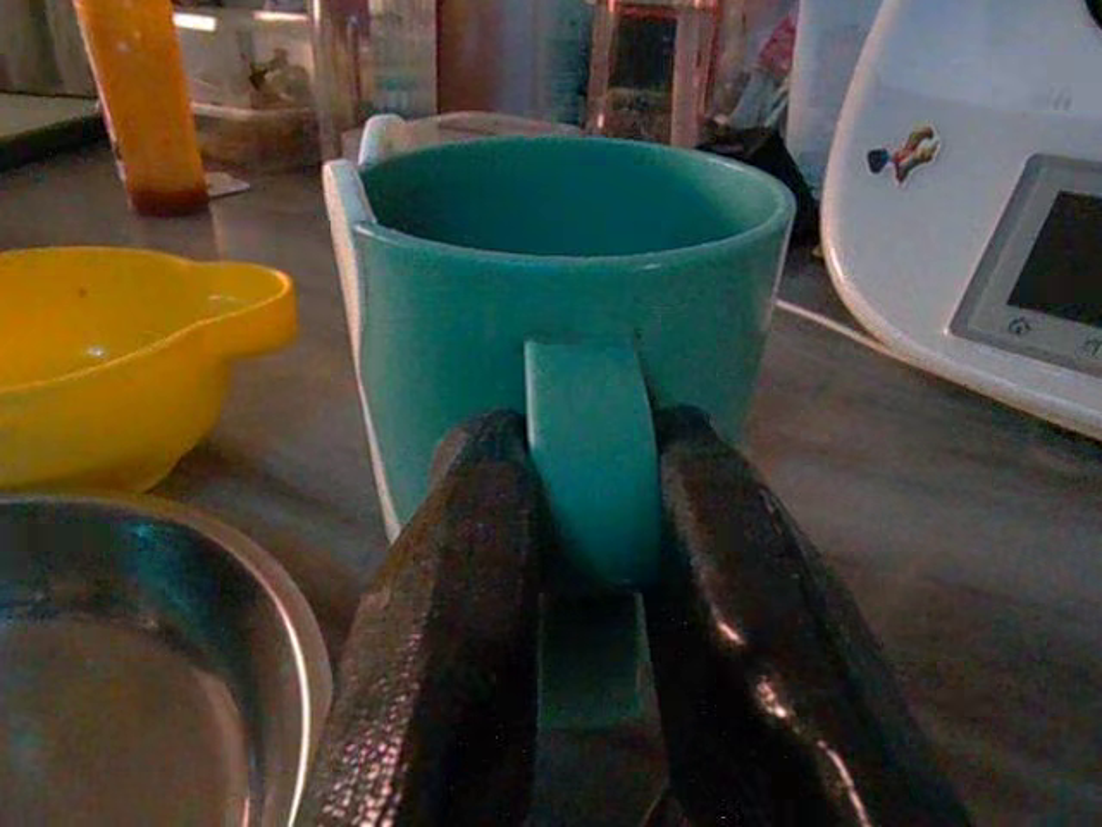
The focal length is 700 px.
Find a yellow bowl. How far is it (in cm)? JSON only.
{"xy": [121, 340], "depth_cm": 23.8}
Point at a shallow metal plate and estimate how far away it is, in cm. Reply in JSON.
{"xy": [166, 688], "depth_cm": 14.8}
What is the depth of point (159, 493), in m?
0.203
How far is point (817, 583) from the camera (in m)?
0.062
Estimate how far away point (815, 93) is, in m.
0.449
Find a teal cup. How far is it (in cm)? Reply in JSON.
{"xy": [575, 283], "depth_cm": 9.2}
